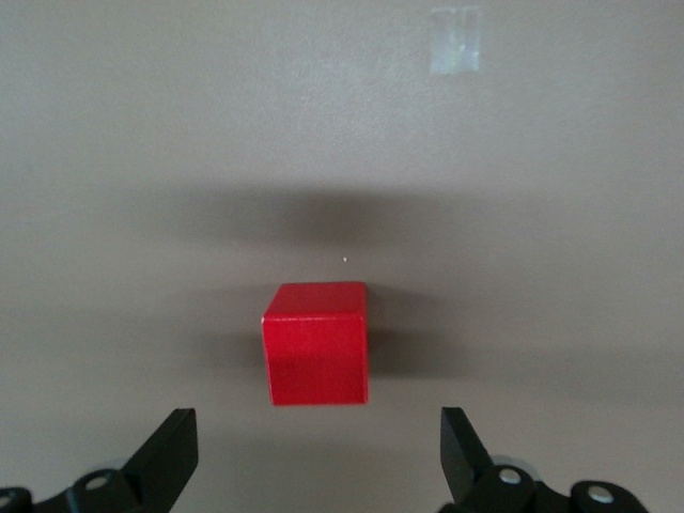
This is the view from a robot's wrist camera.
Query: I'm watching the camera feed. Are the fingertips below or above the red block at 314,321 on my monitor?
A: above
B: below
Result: B: below
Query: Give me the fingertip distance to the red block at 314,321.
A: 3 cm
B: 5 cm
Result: B: 5 cm
